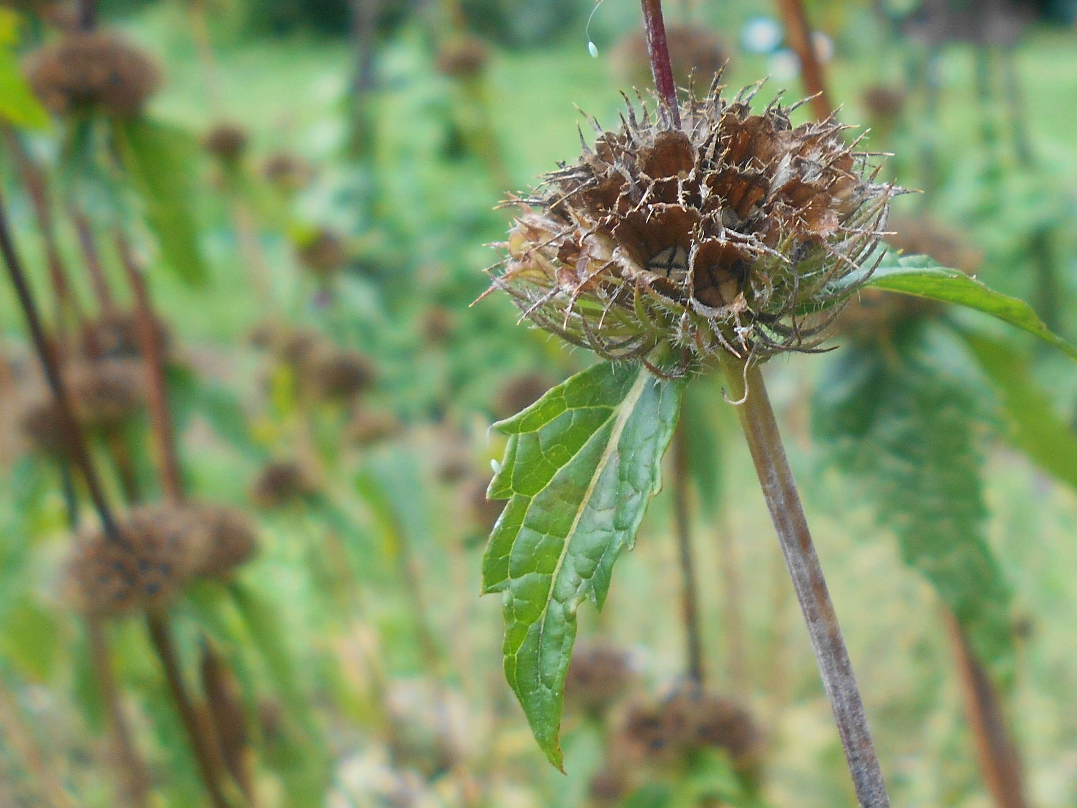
The distance from the camera to the brown seed pod located at 695,234 is 16.2 centimeters.
Seen from the camera, the green leaf located at 568,518 lies at a depth of 17.0 centimeters.
The spot at 688,268 appears at a camera distance of 16.8 centimeters.
The real-world distance between the green leaf located at 568,518 and the brown seed pod located at 695,234 is approximately 3.2 centimeters.
In the real scene, the spot at 542,284 and the spot at 735,180 are separated by 2.4 centimeters, point to point.
